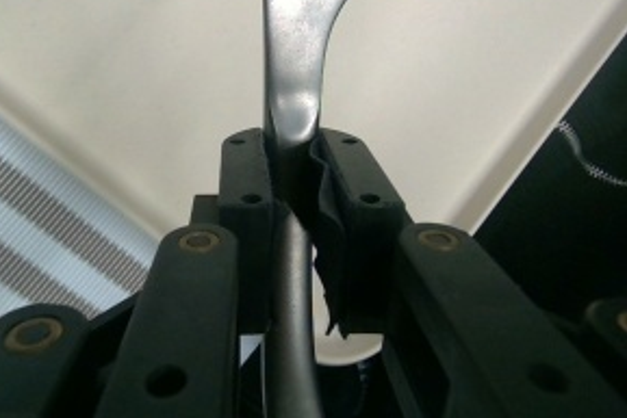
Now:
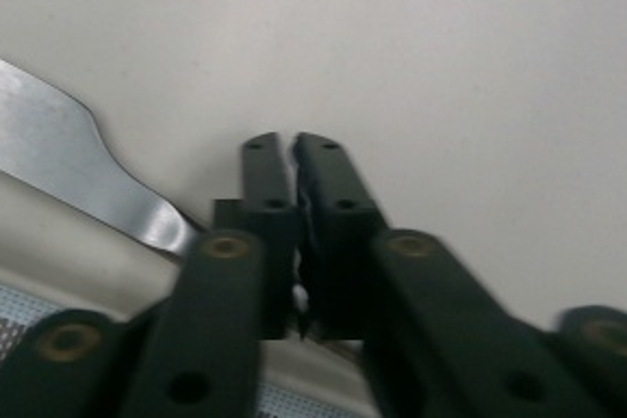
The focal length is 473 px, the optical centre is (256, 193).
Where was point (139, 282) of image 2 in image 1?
[95, 163]
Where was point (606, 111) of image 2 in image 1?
[413, 159]
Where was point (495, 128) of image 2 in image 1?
hidden
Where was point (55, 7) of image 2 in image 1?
out of view
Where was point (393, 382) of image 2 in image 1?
on the gripper
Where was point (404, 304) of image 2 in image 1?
on the gripper
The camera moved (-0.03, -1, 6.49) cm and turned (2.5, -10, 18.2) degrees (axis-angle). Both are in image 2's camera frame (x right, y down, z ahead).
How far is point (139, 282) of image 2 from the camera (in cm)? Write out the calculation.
Same point in image 1: (95, 163)
Lens distortion: small
Without the rotation = (95, 163) rotated by (-2.5, 10, -18.2) degrees = (183, 221)
Shift in y = 221 − 282 = -61 px
Pixels from centre = 221 − 193 = 28 px
Depth = (focal length × move down − pixels from centre × move ahead) / shift = (473 × (-1) − 28 × 6.49) / (-61) = (-473 − 181.72) / (-61) = -654.72 / (-61) = 10.7 cm
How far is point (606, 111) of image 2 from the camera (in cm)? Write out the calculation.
Same point in image 1: (413, 159)
Lens distortion: small
Without the rotation = (413, 159) rotated by (-2.5, 10, -18.2) degrees = (492, 113)
Shift in x = 492 − 606 = -114 px
Pixels from centre = 492 − 256 = 236 px
Depth = (focal length × move right − pixels from centre × move ahead) / shift = (473 × (-0.03) − 236 × 6.49) / (-114) = (-14.19 − 1531.64) / (-114) = -1545.83 / (-114) = 13.6 cm
